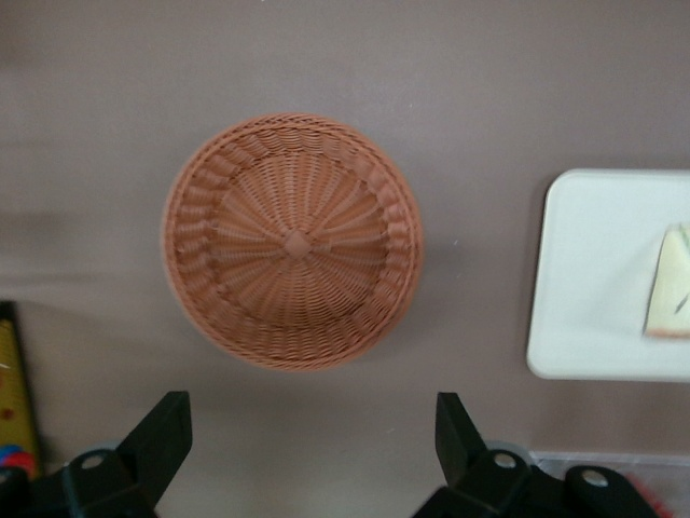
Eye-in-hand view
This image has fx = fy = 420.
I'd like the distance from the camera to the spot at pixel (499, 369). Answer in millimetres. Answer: 558 millimetres
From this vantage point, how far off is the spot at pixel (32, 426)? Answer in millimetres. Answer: 575 millimetres
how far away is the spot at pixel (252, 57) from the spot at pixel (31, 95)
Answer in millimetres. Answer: 266 millimetres
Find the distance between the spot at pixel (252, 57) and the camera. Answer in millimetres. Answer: 479 millimetres
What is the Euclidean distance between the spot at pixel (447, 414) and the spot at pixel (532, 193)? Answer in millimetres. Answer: 444 millimetres
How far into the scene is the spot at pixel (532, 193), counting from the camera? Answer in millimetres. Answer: 507 millimetres
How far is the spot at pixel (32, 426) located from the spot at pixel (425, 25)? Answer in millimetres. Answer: 727 millimetres
